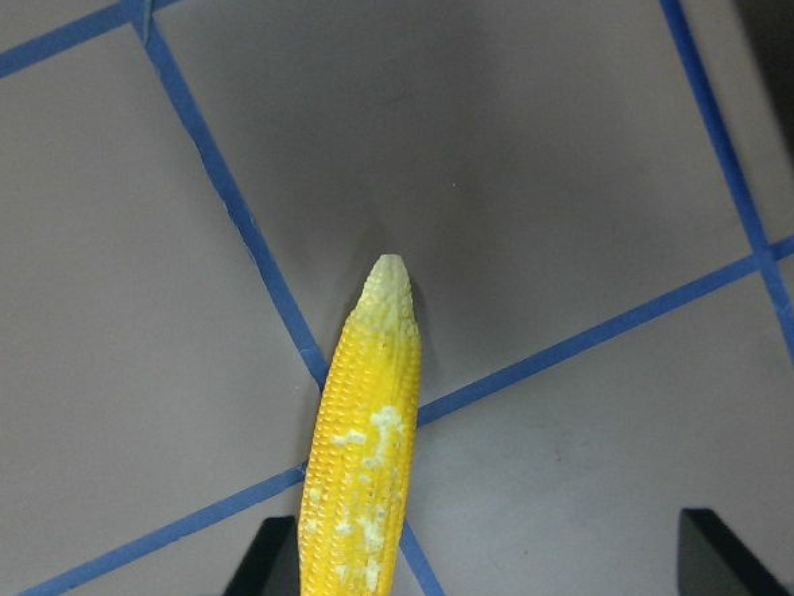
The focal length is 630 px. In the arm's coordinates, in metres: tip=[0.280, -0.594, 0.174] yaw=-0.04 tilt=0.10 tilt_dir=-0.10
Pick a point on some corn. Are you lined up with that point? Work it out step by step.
Corn: at (357, 475)
Going straight down, the gripper lands at: (429, 375)
Error right in the image ≈ -0.037 m
Error up in the image ≈ -0.033 m
Image right, in the arm's axes = (cos(yaw), sin(yaw)) = (cos(-0.04), sin(-0.04)) = (0.999, -0.040)
Image up, in the arm's axes = (-sin(yaw), cos(yaw)) = (0.040, 0.999)
Move = error right · image right + error up · image up = -0.037 · (0.999, -0.040) + (-0.033) · (0.040, 0.999) = (-0.038, -0.031) m
Target = tip + move = (0.280, -0.594) + (-0.038, -0.031) = (0.242, -0.625) m
Length of the move = √((-0.038)² + (-0.031)²) = 0.049 m
Lined up (within 0.02 m)? 0.049 ≥ 0.02, so no
